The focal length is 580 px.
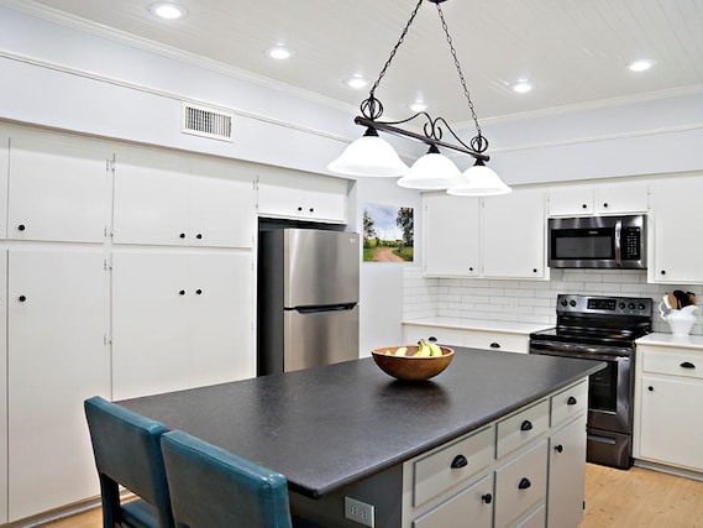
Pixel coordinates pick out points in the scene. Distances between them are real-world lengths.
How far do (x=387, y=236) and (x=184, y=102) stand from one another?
225 centimetres

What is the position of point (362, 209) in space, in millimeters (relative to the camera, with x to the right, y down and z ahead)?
(93, -460, 4933)

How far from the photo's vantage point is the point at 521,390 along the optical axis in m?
2.35

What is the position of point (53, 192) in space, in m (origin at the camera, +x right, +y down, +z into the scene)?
(-1.58, -0.38, 3.06)

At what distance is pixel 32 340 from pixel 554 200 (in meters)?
3.88

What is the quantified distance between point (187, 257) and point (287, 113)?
4.32ft

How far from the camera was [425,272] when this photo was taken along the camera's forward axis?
5.55 meters

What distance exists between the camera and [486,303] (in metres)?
5.51

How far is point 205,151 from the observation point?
366 cm

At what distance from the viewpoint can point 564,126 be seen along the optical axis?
4747 millimetres

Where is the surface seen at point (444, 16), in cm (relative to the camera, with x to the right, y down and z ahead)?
(47, -125, 296)

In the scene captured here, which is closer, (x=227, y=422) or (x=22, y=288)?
(x=227, y=422)

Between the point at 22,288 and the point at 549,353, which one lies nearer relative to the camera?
the point at 22,288

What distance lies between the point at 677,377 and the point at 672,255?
0.88 meters

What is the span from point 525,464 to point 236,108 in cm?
278

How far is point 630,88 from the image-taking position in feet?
13.7

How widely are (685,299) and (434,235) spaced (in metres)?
2.11

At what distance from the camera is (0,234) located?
9.43ft

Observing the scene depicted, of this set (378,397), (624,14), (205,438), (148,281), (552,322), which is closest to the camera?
(205,438)

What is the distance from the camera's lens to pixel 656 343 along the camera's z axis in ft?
13.1

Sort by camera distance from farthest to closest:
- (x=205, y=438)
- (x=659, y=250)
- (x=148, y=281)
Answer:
(x=659, y=250) → (x=148, y=281) → (x=205, y=438)

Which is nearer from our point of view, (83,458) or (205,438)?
(205,438)

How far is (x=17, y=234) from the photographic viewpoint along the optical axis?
2.93 metres
